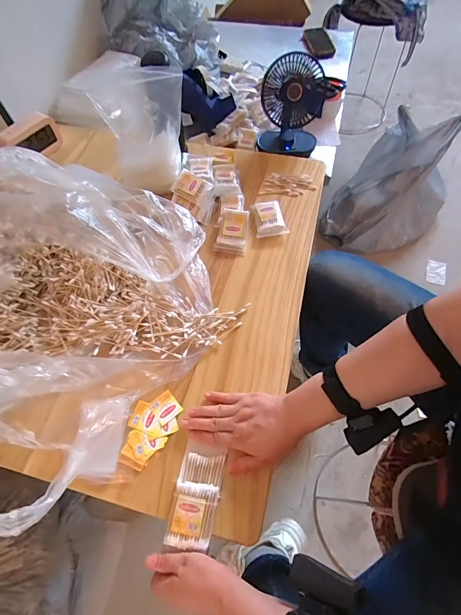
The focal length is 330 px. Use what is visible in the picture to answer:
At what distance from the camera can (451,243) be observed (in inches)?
48.85

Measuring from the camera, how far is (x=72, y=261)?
609 mm

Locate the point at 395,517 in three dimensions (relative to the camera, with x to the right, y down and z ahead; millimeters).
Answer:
(250, 318, 501)

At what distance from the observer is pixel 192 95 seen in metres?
0.917

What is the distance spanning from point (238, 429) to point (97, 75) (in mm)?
1029

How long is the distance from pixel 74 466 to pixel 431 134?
4.177 ft

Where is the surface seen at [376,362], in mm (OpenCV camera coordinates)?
(170, 64, 387)

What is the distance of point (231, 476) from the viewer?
1.536 ft

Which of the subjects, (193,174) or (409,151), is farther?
(409,151)

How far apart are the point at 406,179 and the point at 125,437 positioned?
1155 mm

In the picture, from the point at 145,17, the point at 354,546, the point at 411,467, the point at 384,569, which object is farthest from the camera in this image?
the point at 145,17

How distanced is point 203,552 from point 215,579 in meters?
0.048

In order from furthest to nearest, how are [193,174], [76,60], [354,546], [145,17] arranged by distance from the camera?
1. [76,60]
2. [145,17]
3. [354,546]
4. [193,174]

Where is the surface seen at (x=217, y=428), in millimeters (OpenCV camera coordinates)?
(-19, 175, 477)

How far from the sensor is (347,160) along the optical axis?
4.891 feet

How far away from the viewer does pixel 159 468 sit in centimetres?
47.5

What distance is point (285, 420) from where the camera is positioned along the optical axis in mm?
446

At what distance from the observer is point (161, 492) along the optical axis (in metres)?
0.463

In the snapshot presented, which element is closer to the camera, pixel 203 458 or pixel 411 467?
pixel 203 458

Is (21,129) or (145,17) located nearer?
(21,129)

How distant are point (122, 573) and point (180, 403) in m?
0.638

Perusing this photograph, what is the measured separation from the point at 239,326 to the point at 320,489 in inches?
23.64

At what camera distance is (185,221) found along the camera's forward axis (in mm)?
602
